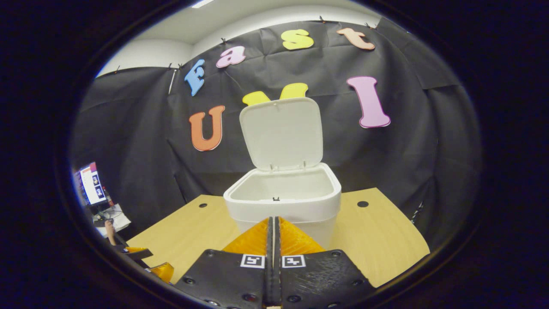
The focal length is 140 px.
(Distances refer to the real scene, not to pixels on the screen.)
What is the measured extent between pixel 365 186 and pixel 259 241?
712mm

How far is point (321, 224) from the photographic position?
18.5 cm

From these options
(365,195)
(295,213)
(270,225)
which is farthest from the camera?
(365,195)

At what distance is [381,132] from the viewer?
501 mm

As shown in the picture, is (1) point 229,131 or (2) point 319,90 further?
(1) point 229,131

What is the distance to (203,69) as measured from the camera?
71.6 centimetres

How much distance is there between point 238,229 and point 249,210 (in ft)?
1.319

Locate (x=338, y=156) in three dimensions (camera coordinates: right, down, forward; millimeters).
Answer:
(292, -14, 602)

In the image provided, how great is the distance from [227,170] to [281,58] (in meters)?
0.822

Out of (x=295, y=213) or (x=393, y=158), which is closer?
(x=295, y=213)

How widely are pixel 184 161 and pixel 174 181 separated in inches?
9.24

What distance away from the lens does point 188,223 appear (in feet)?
1.719

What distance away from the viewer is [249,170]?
2.453 feet

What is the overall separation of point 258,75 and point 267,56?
0.164 metres

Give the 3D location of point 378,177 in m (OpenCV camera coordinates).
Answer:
(0.538, 0.109, 0.569)

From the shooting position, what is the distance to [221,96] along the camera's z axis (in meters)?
0.720

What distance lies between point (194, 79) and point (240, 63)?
43.0cm

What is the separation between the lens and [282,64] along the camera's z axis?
1.919ft

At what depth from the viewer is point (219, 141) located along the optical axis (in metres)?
0.767

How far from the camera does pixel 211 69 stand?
699 millimetres

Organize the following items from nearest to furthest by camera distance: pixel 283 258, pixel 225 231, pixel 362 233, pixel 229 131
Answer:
1. pixel 283 258
2. pixel 362 233
3. pixel 225 231
4. pixel 229 131

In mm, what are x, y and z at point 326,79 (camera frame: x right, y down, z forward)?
(250, -450, 544)

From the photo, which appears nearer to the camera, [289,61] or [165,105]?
[289,61]
